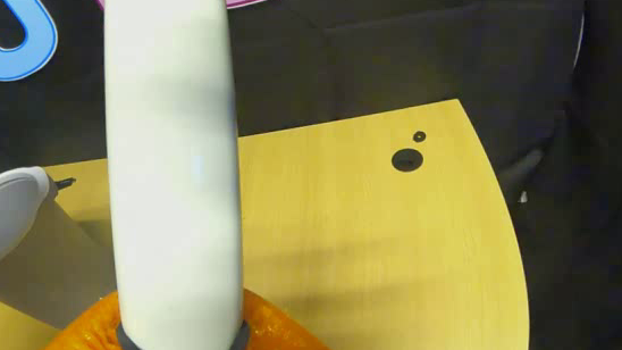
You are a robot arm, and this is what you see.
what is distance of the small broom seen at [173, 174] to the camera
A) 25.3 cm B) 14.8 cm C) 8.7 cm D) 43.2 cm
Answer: C) 8.7 cm
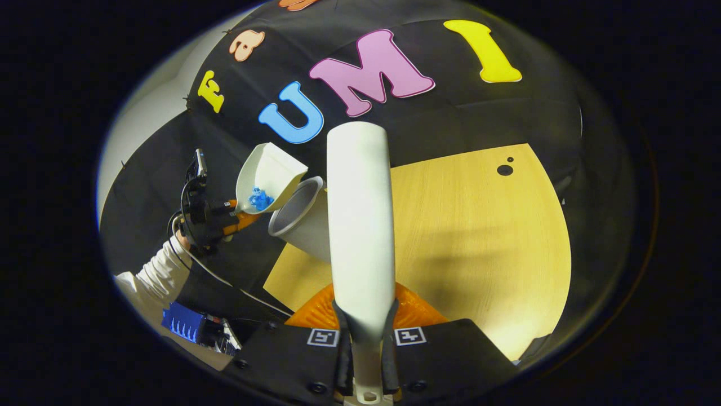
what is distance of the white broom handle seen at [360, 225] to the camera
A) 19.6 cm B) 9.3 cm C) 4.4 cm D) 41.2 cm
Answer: B) 9.3 cm
